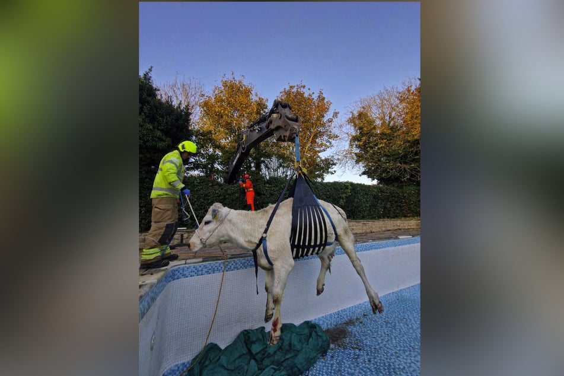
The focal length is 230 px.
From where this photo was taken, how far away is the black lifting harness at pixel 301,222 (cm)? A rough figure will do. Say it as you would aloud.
two hundred sixty-three centimetres
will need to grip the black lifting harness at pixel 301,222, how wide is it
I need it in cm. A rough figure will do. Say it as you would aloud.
seventy-eight centimetres
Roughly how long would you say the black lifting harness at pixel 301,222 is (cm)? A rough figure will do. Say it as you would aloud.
one hundred forty-six centimetres
